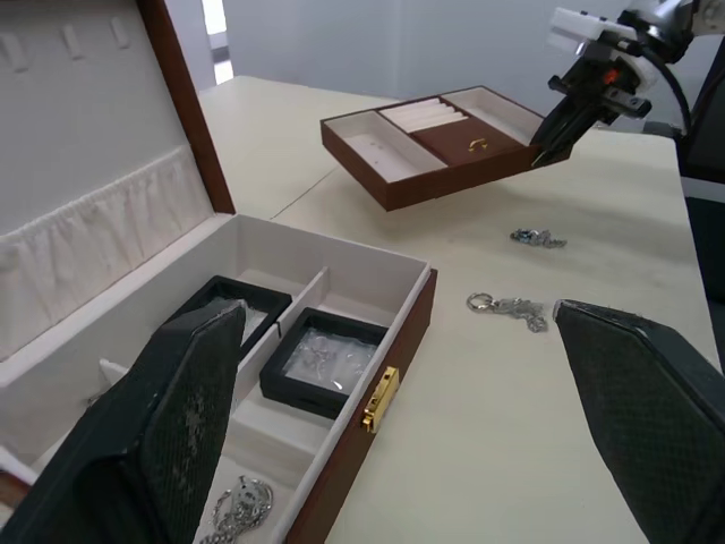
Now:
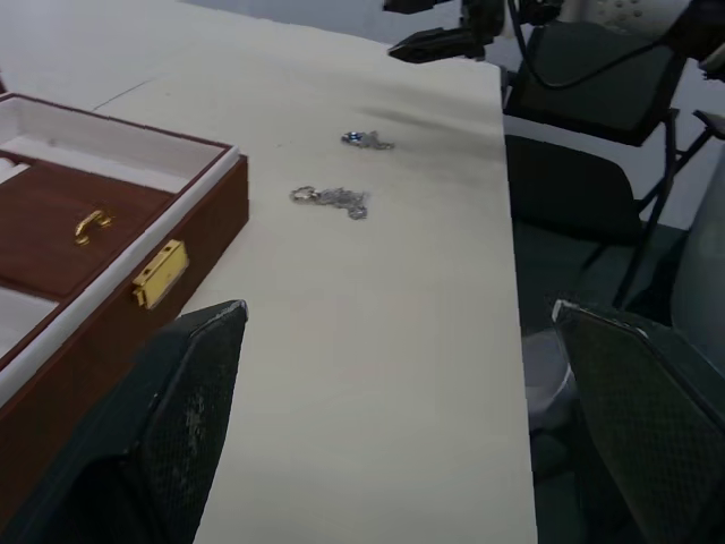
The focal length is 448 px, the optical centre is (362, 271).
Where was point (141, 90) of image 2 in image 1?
[321, 186]
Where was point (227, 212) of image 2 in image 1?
[419, 327]
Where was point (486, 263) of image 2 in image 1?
hidden
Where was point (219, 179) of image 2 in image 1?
[417, 300]
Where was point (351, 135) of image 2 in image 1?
[521, 233]
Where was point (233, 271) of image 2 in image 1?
[423, 385]
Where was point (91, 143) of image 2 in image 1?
[298, 253]
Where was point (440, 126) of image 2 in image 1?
[611, 219]
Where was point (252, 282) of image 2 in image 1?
[441, 399]
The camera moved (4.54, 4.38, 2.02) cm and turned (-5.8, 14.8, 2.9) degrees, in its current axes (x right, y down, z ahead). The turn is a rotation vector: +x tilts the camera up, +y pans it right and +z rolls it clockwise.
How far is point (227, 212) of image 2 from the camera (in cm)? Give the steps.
Match in image 1: (419, 327)
Lens distortion: small
Without the rotation = (419, 327) rotated by (5.8, -14.8, -2.9) degrees = (304, 281)
Disparity in x = 304 - 227 = 77 px
Pixels from centre = 304 - 362 = -58 px
Depth = (focal length × move right - pixels from centre × move ahead) / disparity = (448 × 4.54 - (-58) × 2.02) / 77 = (2033.92 - (-117.16)) / 77 = 2151.08 / 77 = 27.9 cm
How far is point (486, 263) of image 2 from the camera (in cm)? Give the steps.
Match in image 1: hidden, so can't triangulate
Depth ≈ 31.4 cm
